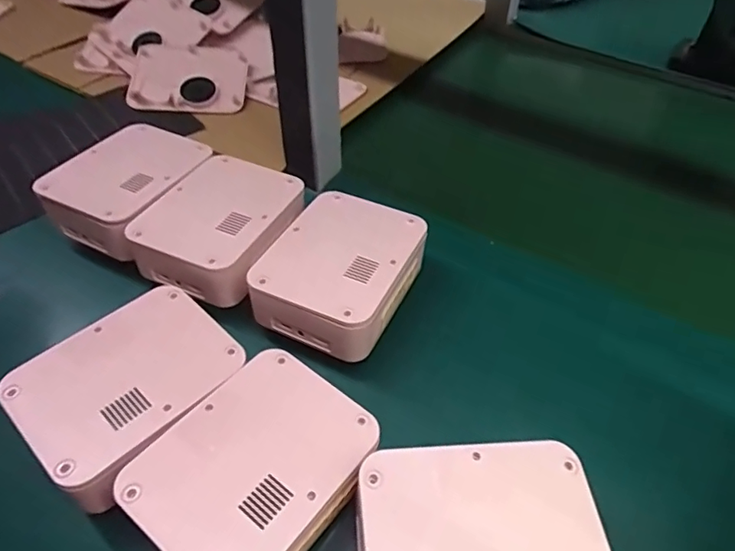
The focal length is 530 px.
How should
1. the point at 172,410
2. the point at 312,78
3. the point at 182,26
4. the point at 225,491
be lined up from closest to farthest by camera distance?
the point at 225,491 → the point at 172,410 → the point at 312,78 → the point at 182,26

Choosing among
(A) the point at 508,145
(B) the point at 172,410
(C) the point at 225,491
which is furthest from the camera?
(A) the point at 508,145

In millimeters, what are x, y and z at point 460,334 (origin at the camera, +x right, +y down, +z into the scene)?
(80, 51, 452)

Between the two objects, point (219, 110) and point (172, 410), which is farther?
point (219, 110)

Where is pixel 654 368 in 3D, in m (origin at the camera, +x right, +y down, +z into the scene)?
(0.247, 0.080, 0.451)

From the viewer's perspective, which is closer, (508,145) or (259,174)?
(259,174)

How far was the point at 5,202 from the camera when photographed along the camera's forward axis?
1.752 ft

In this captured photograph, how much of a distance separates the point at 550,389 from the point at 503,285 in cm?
10.1

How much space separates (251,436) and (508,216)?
0.303 metres

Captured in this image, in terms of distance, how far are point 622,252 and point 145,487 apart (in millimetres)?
422

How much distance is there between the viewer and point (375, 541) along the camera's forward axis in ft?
0.869

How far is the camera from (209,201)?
429 millimetres

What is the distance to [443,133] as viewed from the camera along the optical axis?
22.44 inches

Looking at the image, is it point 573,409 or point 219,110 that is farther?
point 219,110

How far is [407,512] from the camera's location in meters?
0.277

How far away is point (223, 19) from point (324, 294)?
45.3cm

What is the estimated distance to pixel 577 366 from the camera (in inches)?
18.17

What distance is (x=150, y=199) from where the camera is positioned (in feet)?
1.393

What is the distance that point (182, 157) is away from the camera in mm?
459

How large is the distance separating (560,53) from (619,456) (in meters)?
0.594

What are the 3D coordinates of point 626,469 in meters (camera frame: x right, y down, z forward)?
(0.217, 0.163, 0.440)

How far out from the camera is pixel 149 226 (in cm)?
40.7

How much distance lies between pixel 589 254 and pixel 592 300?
42 millimetres
